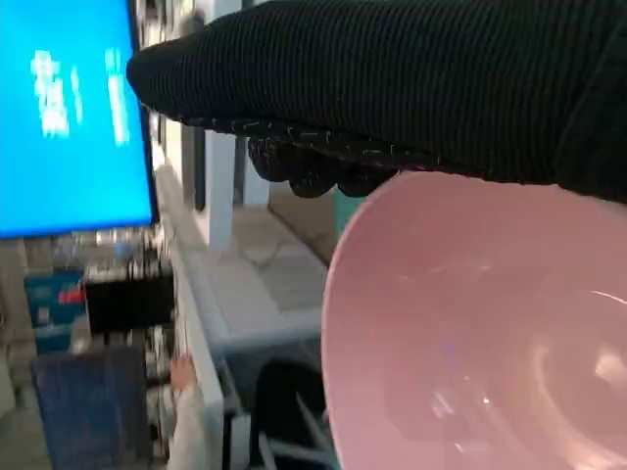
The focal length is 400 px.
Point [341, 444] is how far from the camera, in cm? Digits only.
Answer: 15.6
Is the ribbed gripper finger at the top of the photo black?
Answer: Yes, it's black
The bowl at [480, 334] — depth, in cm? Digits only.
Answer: 15.9
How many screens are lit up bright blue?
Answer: There is one bright blue screen.
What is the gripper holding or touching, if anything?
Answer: A pink bowl
